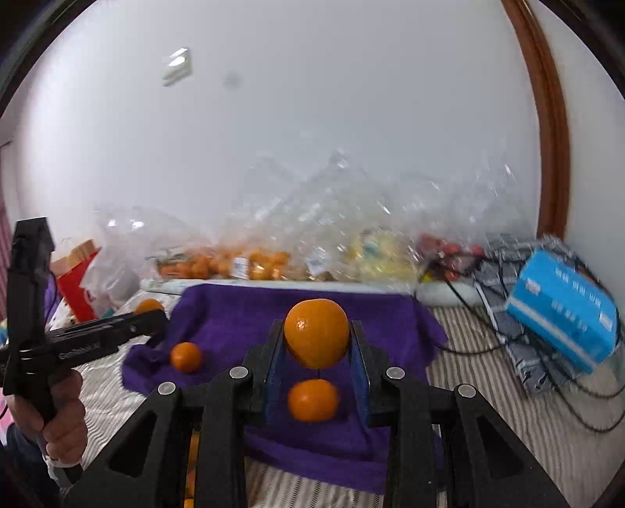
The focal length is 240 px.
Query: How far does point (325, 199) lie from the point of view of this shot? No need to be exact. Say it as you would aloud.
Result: Forty centimetres
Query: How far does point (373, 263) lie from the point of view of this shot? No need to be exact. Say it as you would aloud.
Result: Thirty-three centimetres
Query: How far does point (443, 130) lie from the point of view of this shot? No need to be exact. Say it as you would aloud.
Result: Thirty-four centimetres
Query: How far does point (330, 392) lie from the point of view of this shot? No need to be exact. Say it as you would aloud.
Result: Eighteen centimetres
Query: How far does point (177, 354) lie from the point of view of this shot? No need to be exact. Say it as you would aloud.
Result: Twenty-four centimetres
